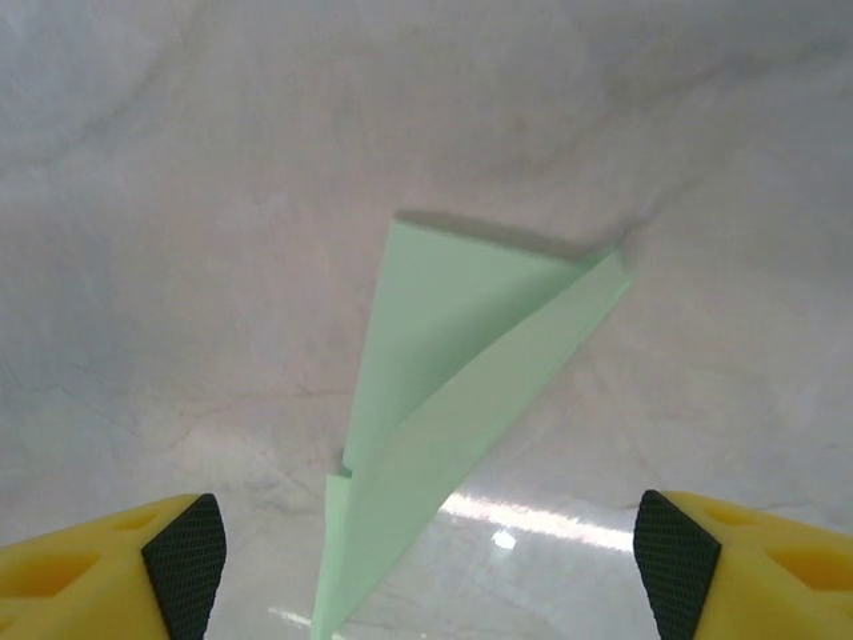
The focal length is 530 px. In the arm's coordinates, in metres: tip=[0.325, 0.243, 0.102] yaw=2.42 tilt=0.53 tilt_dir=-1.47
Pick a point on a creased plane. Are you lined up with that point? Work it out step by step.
Creased plane: at (453, 387)
Going straight down, the gripper lands at: (534, 399)
Offset right in the picture: about -0.028 m
Offset up in the picture: about 0.002 m
Picture right, in the arm's axes = (cos(yaw), sin(yaw)) = (cos(2.42), sin(2.42)) = (-0.751, 0.661)
Picture up, in the arm's axes = (-sin(yaw), cos(yaw)) = (-0.661, -0.751)
Move = offset right * picture right + offset up * picture up = -0.028 * (-0.751, 0.661) + 0.002 * (-0.661, -0.751) = (0.020, -0.020) m
Target = tip + move = (0.325, 0.243) + (0.020, -0.020) = (0.345, 0.223) m
Distance to move = sqrt(0.020^2 + (-0.020)^2) = 0.028 m
Lined up (within 0.02 m)? 0.028 >= 0.02, so no
